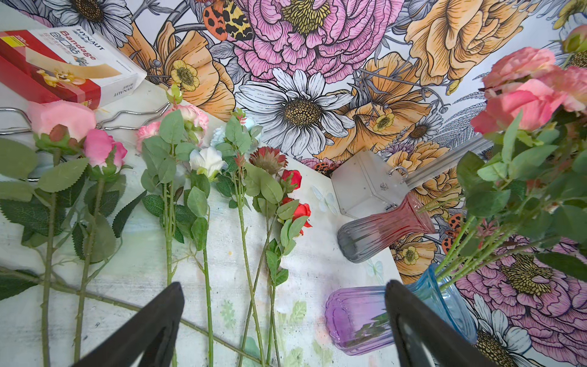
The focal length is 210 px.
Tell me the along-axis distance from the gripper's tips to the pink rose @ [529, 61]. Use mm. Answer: 260 millimeters
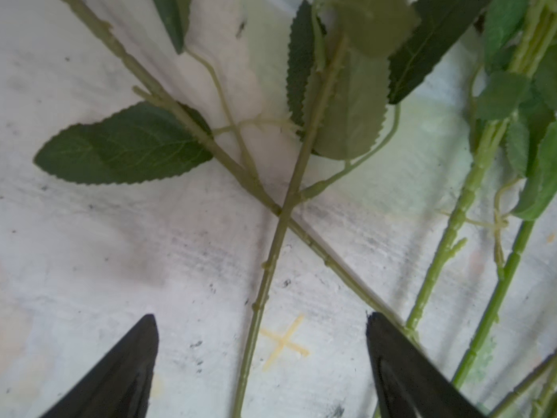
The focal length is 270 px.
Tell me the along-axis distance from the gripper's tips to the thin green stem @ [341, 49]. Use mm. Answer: 45 millimeters
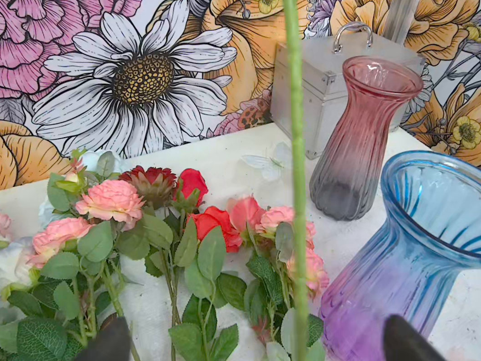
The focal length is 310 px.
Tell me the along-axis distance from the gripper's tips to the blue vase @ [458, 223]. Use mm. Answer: 134 millimeters
